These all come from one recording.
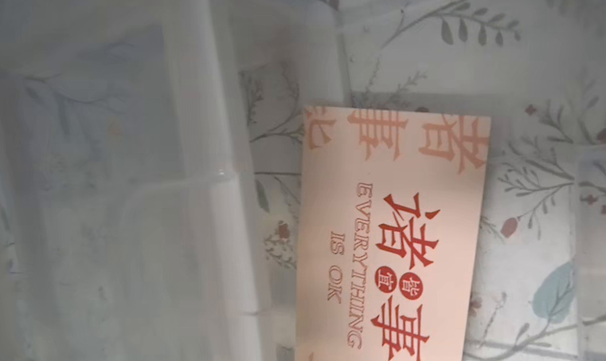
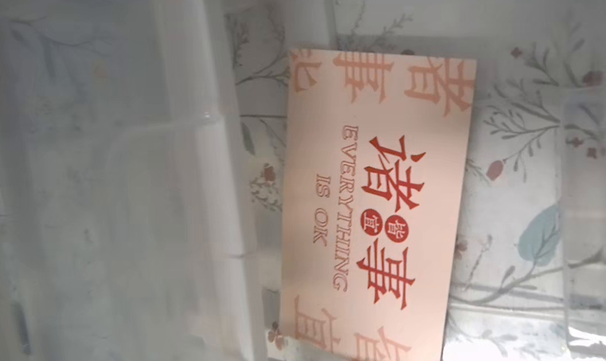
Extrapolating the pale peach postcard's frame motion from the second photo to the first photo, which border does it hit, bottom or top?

bottom

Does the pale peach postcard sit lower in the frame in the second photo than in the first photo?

no

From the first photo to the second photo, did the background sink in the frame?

no

